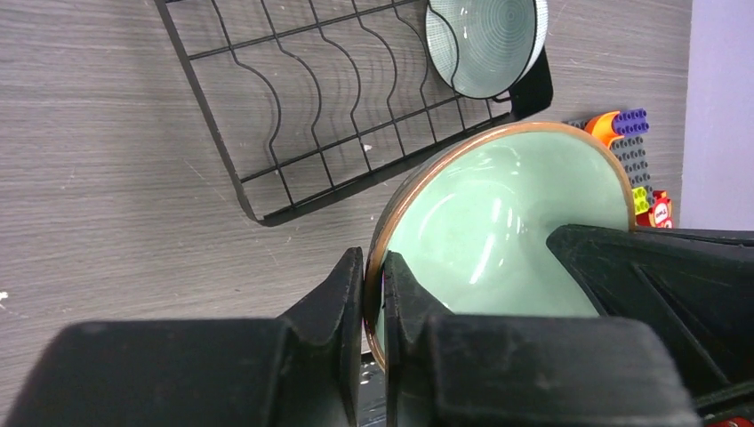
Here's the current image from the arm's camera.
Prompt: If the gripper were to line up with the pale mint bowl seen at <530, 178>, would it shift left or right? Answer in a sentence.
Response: From the hand's current position, the pale mint bowl seen at <530, 178> is to the right.

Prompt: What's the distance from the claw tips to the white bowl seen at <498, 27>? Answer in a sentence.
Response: The Euclidean distance from the gripper fingertips to the white bowl seen at <498, 27> is 27.0cm.

